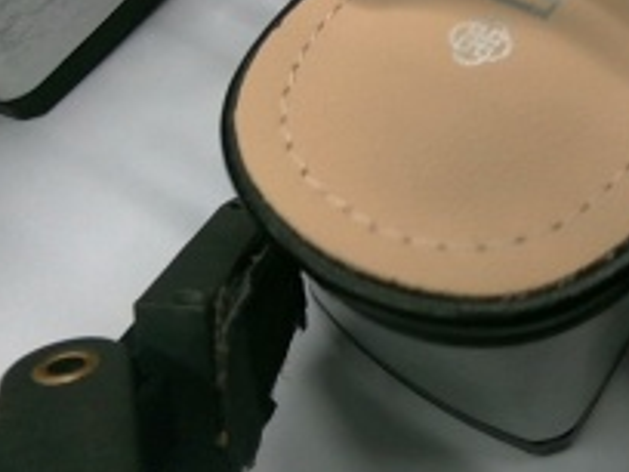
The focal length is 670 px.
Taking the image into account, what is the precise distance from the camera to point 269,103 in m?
0.07

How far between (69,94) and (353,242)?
11.2 centimetres

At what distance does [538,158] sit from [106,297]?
89 millimetres

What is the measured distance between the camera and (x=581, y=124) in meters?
0.06

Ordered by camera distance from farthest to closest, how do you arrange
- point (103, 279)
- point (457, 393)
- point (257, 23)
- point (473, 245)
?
point (257, 23)
point (103, 279)
point (457, 393)
point (473, 245)

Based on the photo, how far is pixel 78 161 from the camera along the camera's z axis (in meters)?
0.14

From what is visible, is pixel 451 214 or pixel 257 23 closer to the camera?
pixel 451 214

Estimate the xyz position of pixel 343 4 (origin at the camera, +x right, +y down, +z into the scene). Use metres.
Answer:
(0.004, -0.028, 0.079)

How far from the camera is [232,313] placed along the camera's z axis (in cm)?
7.0

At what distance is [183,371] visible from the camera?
6.8 cm

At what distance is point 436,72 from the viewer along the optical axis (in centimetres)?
7.0

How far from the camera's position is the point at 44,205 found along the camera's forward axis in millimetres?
141

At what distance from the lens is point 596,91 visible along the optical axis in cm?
6.4

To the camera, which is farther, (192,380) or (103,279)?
(103,279)

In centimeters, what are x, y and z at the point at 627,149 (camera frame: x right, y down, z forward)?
(3.0, -0.8, 6.0)

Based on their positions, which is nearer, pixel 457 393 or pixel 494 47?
pixel 494 47

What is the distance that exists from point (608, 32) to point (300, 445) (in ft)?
0.25

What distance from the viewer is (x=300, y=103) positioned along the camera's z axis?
0.240ft

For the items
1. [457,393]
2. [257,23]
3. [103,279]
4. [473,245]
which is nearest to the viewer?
[473,245]

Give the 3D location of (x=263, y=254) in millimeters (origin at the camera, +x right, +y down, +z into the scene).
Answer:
(-5, 2, 78)

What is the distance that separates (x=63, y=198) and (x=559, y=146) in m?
0.11
